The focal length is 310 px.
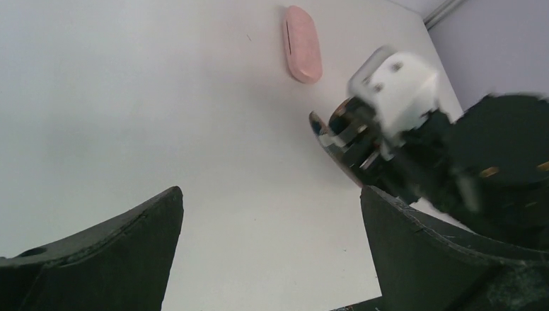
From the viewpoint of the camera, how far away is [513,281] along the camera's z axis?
0.178 ft

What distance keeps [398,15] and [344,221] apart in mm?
660

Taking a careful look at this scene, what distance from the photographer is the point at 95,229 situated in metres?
0.092

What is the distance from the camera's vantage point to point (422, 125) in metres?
0.249

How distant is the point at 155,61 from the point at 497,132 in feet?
1.249

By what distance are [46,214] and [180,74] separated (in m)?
0.227

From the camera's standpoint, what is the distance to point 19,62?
320mm

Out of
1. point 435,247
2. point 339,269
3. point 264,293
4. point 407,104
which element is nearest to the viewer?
point 435,247

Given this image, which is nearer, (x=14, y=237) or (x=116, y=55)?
(x=14, y=237)

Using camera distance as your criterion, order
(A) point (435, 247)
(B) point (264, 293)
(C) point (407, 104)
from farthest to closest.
(B) point (264, 293) → (C) point (407, 104) → (A) point (435, 247)

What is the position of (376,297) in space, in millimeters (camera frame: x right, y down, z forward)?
(143, 200, 425)

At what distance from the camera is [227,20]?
49.8 centimetres

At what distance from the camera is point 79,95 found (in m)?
0.337

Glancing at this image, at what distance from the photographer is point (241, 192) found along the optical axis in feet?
1.267

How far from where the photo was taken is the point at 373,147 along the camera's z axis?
0.863 ft

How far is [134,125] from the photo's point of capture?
353mm

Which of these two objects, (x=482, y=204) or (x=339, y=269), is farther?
(x=339, y=269)

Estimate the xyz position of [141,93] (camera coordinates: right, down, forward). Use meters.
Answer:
(-0.163, -0.076, 0.373)

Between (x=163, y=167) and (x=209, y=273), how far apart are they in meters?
0.129

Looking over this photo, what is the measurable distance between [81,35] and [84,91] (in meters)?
0.077

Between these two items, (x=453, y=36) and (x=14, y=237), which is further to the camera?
(x=453, y=36)

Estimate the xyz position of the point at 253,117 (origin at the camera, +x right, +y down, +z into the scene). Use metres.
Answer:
(-0.030, -0.054, 0.443)

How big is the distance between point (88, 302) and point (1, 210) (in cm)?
27.3
